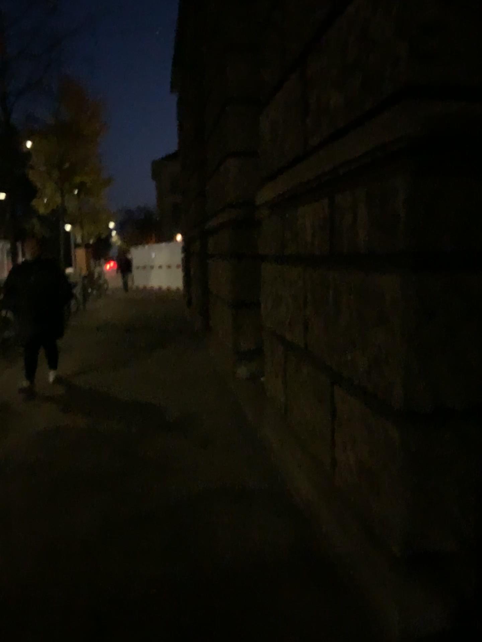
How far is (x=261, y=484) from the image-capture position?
313cm

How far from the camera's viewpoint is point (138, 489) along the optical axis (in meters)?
3.12

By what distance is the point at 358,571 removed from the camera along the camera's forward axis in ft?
6.84

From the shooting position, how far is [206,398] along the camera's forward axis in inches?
194

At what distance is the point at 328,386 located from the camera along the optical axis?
2451 mm

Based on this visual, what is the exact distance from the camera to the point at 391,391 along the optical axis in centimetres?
177

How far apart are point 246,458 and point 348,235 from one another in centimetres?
188

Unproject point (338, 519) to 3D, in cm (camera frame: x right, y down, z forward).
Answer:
(44, 90, 237)

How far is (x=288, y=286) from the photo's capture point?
3.17 metres

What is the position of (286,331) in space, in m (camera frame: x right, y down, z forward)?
(0.28, 0.10, 3.24)

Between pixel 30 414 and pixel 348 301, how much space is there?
11.6 ft

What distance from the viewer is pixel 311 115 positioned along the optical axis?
8.26ft

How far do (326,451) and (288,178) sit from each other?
1.36m

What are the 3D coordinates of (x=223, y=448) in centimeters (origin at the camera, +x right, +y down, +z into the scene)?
(-11, 93, 370)

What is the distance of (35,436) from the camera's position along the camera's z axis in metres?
4.12
